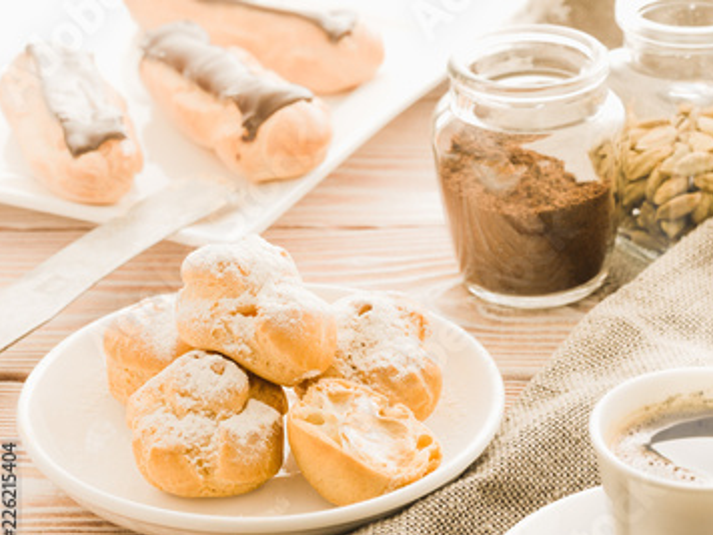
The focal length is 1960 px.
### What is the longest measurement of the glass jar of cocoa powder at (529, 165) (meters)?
0.108 metres

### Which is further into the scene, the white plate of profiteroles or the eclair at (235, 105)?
the eclair

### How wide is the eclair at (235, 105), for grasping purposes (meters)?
0.041 metres

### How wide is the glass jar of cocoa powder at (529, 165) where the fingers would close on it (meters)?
0.068 metres

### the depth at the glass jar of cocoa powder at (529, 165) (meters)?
0.747 metres

